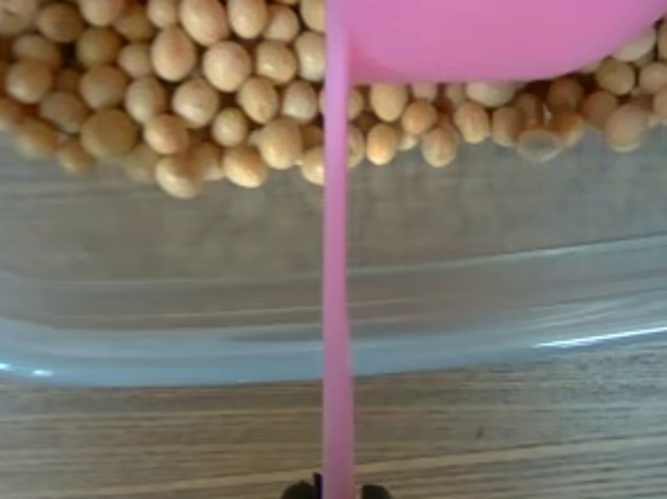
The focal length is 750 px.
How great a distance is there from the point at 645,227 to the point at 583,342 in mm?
35

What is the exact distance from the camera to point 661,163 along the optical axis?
16.6 centimetres

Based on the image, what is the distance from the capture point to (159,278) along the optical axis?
0.174m

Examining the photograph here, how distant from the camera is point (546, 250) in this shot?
0.176 metres

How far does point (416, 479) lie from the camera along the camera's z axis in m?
0.216

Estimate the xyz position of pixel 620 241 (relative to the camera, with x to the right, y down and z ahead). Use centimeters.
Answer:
(6.8, -0.2, 17.6)

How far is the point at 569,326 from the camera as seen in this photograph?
18.9cm

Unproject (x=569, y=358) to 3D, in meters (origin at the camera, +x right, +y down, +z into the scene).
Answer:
(0.062, 0.029, 0.195)

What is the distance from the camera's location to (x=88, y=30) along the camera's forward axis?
0.130m

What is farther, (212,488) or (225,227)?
(212,488)

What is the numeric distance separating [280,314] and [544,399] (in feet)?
0.254

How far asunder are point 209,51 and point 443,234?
0.231 ft

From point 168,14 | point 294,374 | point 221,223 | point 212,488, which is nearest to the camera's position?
point 168,14

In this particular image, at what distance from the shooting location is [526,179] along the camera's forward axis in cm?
16.5

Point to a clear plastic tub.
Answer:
[303, 305]

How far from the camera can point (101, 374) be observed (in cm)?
18.7

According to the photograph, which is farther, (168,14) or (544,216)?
(544,216)
